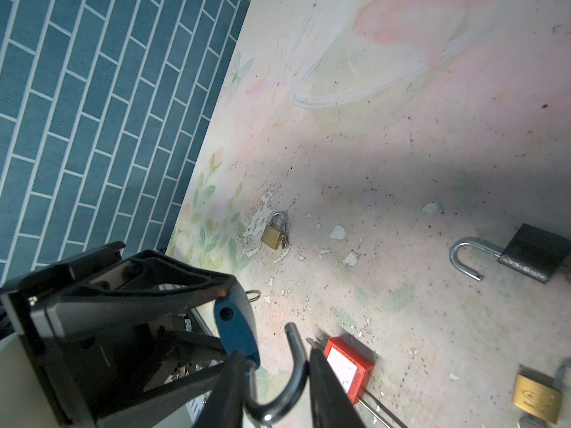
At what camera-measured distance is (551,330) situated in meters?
0.174

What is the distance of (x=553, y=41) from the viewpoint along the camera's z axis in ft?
0.705

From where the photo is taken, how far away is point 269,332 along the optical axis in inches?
13.26

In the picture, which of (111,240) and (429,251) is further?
(111,240)

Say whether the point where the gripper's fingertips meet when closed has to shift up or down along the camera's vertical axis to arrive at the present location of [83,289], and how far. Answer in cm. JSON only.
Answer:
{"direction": "up", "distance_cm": 1.9}

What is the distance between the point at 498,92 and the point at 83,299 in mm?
338

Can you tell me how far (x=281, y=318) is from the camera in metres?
0.330

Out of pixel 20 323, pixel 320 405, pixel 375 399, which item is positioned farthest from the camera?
pixel 375 399

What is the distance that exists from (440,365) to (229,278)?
20.1 cm

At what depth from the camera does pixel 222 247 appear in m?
0.468

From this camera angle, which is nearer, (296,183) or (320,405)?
(320,405)

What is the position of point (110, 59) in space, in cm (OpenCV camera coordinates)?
(-38.8, -31.8, 52.6)

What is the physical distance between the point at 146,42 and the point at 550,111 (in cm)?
70.8

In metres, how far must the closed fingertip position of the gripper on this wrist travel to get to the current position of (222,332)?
0.032

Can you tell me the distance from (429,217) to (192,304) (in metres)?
0.227

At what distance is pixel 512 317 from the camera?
0.188 m

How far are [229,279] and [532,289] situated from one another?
8.68 inches

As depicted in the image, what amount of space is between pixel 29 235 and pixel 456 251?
77.5cm

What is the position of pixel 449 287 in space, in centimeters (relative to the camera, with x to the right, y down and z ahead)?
(14.3, 6.1, 21.7)

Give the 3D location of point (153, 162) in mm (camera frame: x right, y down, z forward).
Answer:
(-355, -127, 635)

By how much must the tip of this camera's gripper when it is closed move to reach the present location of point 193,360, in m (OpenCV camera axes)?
(-0.056, 0.037, 0.062)

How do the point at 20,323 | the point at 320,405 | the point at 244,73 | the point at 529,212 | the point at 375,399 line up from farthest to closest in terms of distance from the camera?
1. the point at 244,73
2. the point at 375,399
3. the point at 529,212
4. the point at 20,323
5. the point at 320,405

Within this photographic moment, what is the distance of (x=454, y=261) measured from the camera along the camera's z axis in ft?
0.710

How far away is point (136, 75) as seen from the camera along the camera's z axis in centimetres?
56.4

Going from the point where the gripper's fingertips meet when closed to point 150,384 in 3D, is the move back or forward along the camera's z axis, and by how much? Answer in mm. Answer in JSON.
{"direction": "forward", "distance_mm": 36}

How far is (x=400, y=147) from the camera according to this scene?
27.7cm

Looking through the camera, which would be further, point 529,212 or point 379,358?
point 379,358
